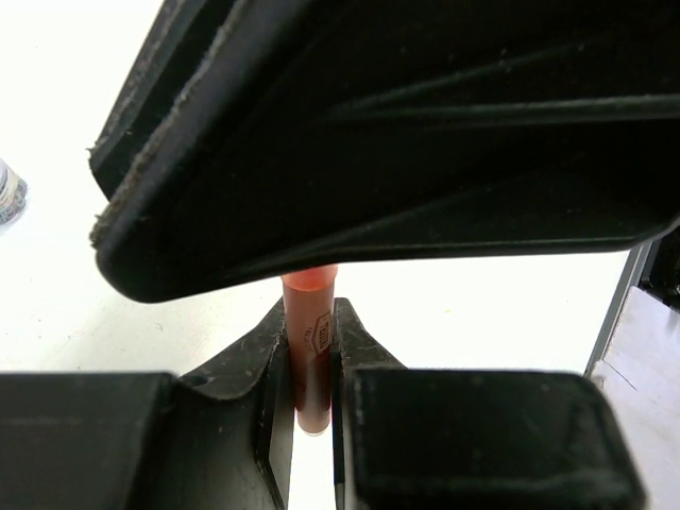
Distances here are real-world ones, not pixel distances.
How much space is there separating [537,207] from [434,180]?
0.065ft

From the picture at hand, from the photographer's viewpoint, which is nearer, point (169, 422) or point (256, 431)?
point (169, 422)

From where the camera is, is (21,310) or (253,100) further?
(21,310)

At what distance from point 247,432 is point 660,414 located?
0.475 meters

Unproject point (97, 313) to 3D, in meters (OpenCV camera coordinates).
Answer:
(-0.200, 0.047, 0.352)

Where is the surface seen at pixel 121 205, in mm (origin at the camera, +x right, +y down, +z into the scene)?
(-31, -8, 60)

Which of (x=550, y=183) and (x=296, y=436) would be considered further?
(x=296, y=436)

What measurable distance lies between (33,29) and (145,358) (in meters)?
0.364

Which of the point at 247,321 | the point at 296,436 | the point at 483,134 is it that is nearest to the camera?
the point at 483,134

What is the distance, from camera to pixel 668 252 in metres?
0.434

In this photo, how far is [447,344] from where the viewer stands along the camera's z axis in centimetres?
38.2

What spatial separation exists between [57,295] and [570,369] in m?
0.466

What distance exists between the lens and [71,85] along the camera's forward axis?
16.27 inches

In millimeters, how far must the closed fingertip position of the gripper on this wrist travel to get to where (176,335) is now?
247

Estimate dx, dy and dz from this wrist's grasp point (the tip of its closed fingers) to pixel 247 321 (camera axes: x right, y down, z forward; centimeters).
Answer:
(-6.9, 3.8, 21.7)

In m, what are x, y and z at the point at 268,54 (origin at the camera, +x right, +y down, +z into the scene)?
(-0.007, -0.023, 0.047)

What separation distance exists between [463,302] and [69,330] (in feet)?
1.145

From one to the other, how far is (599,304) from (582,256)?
0.166 ft

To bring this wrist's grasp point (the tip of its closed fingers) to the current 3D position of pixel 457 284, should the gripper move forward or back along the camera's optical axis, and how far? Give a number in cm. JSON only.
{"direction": "forward", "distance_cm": 25.2}

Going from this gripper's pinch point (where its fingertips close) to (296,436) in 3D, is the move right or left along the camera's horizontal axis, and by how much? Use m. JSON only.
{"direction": "left", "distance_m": 0.024}

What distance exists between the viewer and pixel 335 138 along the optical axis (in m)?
0.056

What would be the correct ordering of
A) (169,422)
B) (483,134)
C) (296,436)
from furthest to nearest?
(296,436) > (483,134) > (169,422)

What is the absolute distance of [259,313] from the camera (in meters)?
0.370

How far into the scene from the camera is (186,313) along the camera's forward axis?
0.362m

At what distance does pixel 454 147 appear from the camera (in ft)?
0.204

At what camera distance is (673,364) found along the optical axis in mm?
403

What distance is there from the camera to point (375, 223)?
74 millimetres
